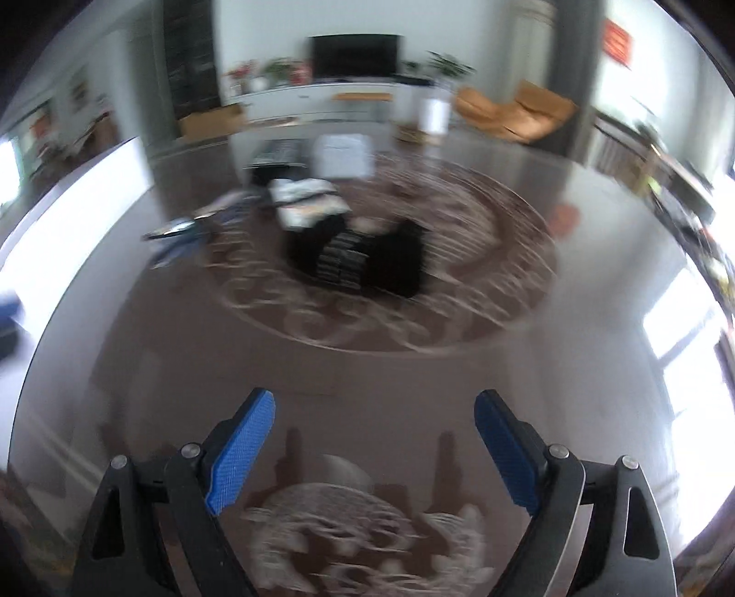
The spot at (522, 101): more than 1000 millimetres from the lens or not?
Yep.
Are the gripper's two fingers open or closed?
Open
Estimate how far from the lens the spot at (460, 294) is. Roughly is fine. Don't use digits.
Two hundred two millimetres.
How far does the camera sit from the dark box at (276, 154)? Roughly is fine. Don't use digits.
Two hundred ninety millimetres.
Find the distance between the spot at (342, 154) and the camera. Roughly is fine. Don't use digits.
Two hundred ninety-three millimetres.
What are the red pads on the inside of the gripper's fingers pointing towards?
The pads are blue, not red.
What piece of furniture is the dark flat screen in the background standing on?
The dark screen is standing on a long, low white cabinet.
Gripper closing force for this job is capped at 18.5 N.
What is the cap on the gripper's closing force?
18.5 N
